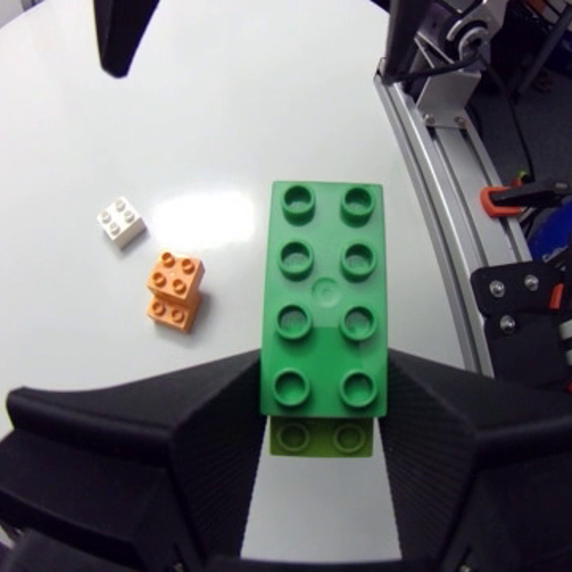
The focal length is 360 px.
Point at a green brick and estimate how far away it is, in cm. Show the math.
Position in the image: (324, 304)
Opposite edges: (324, 183), (324, 417)
Size in the image = 417 − 183 = 234 px
Physical size ≈ 6.4 cm
Depth = focal length × physical size / size in the image = 360 × 6.4 / 234 = 9.8 cm
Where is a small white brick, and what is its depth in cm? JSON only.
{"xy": [123, 224], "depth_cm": 26.5}
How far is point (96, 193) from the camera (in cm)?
29.3
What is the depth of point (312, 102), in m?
0.375
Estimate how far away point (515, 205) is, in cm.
29.0
